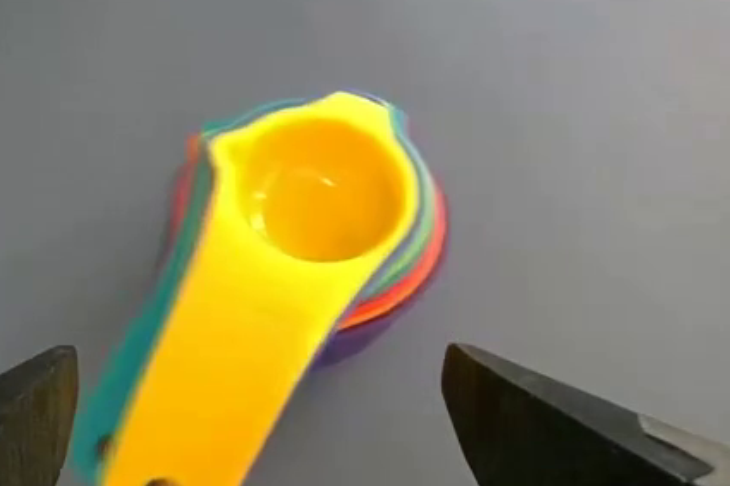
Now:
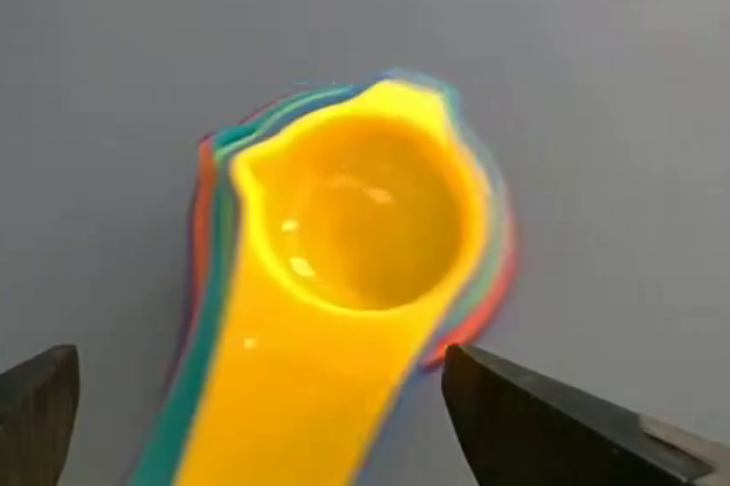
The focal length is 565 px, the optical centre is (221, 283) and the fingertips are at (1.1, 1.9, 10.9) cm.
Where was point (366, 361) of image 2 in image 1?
[310, 300]
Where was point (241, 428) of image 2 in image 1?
[200, 346]
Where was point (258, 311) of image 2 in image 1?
[223, 254]
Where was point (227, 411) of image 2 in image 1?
[186, 335]
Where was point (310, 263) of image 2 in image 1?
[270, 228]
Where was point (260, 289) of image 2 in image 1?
[226, 237]
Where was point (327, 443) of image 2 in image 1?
[272, 365]
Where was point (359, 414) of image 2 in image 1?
[302, 343]
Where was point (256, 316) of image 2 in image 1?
[221, 258]
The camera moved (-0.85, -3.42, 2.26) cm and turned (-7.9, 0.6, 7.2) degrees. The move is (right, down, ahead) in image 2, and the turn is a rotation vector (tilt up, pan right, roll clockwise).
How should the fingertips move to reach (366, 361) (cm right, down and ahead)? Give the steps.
Match in image 1: (310, 300)
Lens distortion: small
Without the rotation = (310, 300) rotated by (7.9, -0.6, -7.2) degrees = (301, 211)
Shift in y = 211 - 361 = -150 px
Pixels from centre = 211 - 283 = -72 px
Depth = (focal length · move down - pixels from centre · move ahead) / shift = (565 · (-3.42) - (-72) · 2.26) / (-150) = (-1932.3 - (-162.72)) / (-150) = -1769.58 / (-150) = 11.8 cm
Right of the camera = (x - centre x) · depth / focal length = (366 - 221) · 11.8 / 565 = 3.0 cm
Down from the camera = (y - centre y) · depth / focal length = (361 - 283) · 11.8 / 565 = 1.6 cm
Offset = (right, down, depth) - fingertips = (3.0, 1.6, 11.8) - (1.1, 1.9, 10.9) = (1.9, -0.3, 0.9) cm
Is that point where the fingertips would close? maybe
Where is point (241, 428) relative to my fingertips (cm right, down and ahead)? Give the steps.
Match in image 1: (200, 346)
Lens distortion: small
Without the rotation = (200, 346) rotated by (7.9, -0.6, -7.2) degrees = (197, 271)
Shift in y = 271 - 428 = -157 px
Pixels from centre = 271 - 283 = -12 px
Depth = (focal length · move down - pixels from centre · move ahead) / shift = (565 · (-3.42) - (-12) · 2.26) / (-157) = (-1932.3 - (-27.12)) / (-157) = -1905.18 / (-157) = 12.1 cm
Right of the camera = (x - centre x) · depth / focal length = (241 - 221) · 12.1 / 565 = 0.4 cm
Down from the camera = (y - centre y) · depth / focal length = (428 - 283) · 12.1 / 565 = 3.1 cm
Offset = (right, down, depth) - fingertips = (0.4, 3.1, 12.1) - (1.1, 1.9, 10.9) = (-0.7, 1.2, 1.2) cm
Is that point where the fingertips would close? maybe
